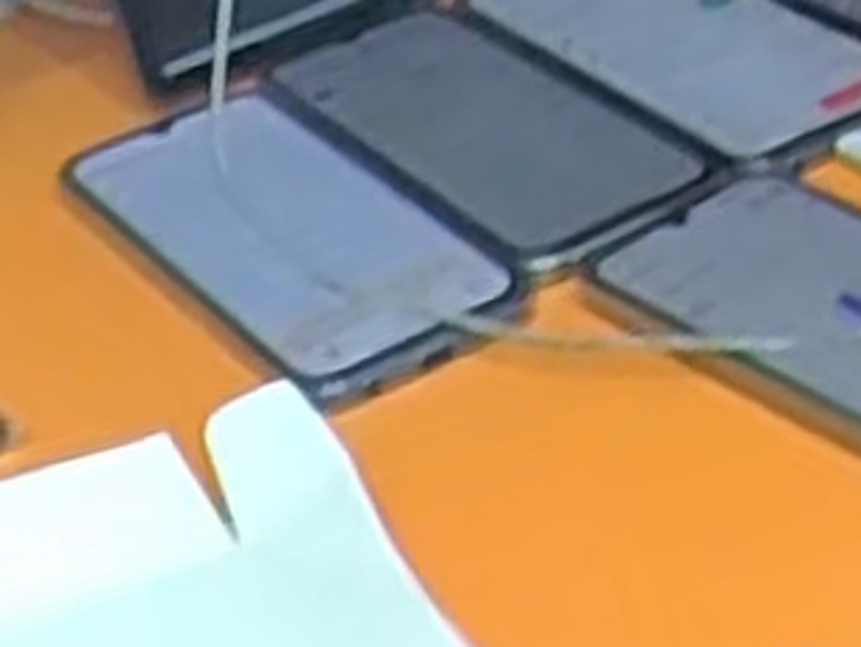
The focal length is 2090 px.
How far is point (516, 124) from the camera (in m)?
0.69
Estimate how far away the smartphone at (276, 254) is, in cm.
65.2
